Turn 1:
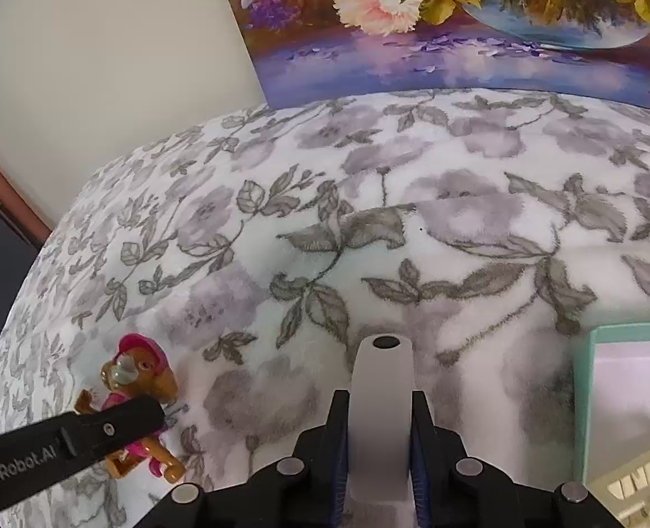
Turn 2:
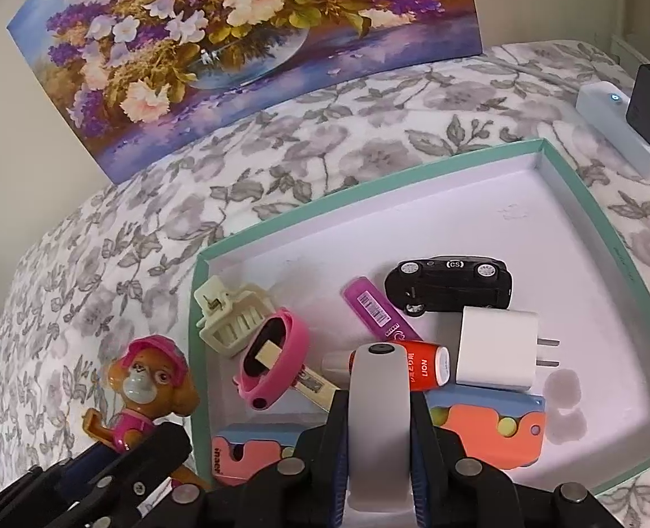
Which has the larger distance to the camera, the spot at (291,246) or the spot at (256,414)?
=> spot at (291,246)
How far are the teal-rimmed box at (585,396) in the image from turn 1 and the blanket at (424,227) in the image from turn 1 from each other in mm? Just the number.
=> 123
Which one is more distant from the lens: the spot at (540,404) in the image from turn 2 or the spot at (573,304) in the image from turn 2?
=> spot at (573,304) in the image from turn 2
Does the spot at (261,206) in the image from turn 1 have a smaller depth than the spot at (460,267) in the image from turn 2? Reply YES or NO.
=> NO
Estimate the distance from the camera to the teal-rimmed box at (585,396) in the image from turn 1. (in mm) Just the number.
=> 88
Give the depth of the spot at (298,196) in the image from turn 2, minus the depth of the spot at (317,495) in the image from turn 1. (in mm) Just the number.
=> 241
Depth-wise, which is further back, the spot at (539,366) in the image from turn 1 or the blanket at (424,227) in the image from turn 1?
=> blanket at (424,227) in the image from turn 1
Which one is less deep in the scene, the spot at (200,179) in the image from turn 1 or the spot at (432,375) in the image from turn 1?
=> spot at (432,375) in the image from turn 1
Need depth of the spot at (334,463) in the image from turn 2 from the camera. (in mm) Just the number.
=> 78
